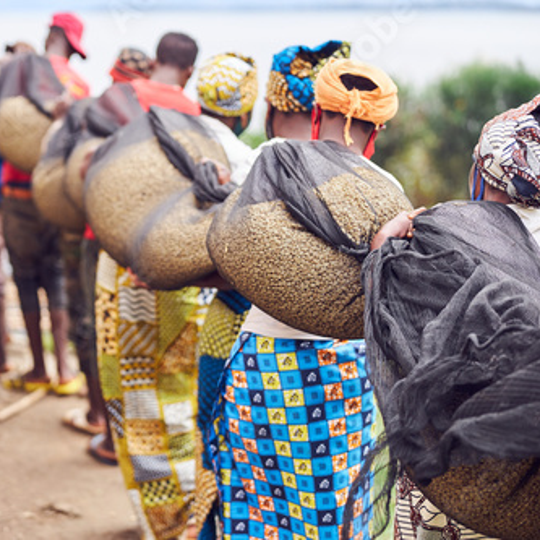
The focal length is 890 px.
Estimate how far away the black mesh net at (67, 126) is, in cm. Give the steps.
Edge pixels: (88, 97), (50, 158)
Real size ~ 30.9 cm
Size in the image = sqrt((88 - 50)**2 + (158 - 97)**2) = 72 px
Depth = focal length * real size / size in the image = 890 * 30.9 / 72 = 382.0 cm
